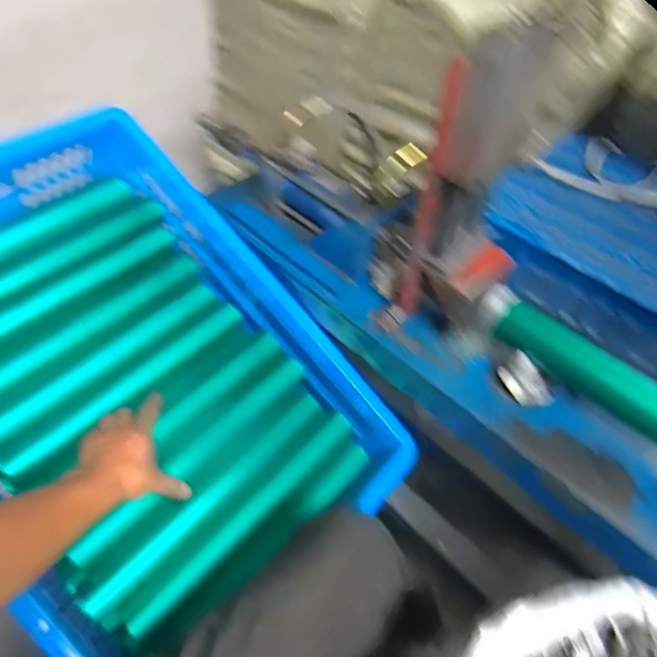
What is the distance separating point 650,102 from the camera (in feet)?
3.432

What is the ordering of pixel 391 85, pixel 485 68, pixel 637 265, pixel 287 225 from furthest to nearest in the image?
pixel 391 85
pixel 637 265
pixel 287 225
pixel 485 68

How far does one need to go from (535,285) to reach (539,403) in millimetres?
484

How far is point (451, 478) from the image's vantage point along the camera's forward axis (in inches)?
39.40

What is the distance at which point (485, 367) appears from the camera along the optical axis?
0.618 meters

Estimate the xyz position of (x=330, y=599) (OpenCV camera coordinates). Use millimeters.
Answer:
(2, 243, 465)

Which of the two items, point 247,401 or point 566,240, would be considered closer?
point 247,401

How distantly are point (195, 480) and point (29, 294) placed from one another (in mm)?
335

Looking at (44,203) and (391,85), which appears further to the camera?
(391,85)

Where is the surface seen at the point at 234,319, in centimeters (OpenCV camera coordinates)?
(-14.6, -1.4, 80.3)

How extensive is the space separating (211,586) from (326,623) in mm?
221

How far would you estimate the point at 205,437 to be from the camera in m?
0.686

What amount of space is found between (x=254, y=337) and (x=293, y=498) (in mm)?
235

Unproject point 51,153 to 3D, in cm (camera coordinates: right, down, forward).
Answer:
(-37.7, -23.7, 70.6)

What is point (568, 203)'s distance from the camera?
1.040 m

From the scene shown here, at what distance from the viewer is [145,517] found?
2.027 ft

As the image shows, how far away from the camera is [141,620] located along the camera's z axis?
0.586 meters

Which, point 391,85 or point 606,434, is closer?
point 606,434

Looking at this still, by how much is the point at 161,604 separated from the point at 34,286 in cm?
43.5

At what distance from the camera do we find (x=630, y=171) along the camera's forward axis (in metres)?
1.101

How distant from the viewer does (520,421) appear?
58.7cm

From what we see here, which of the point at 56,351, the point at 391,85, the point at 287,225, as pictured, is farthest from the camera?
the point at 391,85

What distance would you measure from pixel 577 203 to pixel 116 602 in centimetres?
103.4
